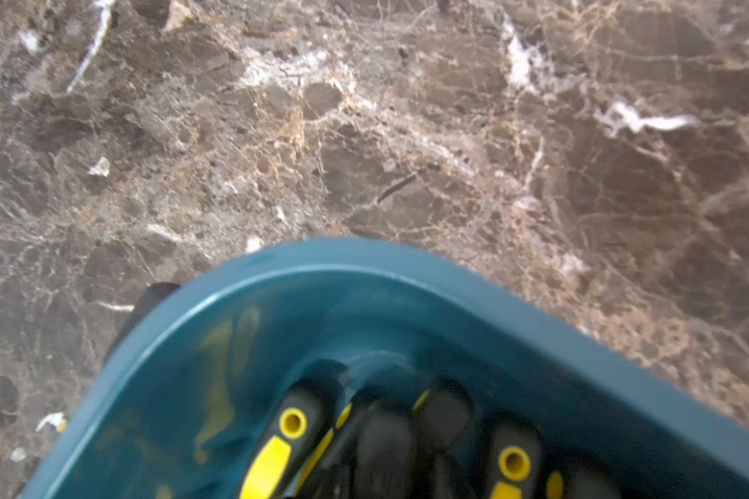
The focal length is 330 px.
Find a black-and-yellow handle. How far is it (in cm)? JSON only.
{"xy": [512, 443], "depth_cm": 9.2}
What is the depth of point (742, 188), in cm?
11.1
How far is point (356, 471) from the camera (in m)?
0.083
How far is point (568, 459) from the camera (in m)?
0.091
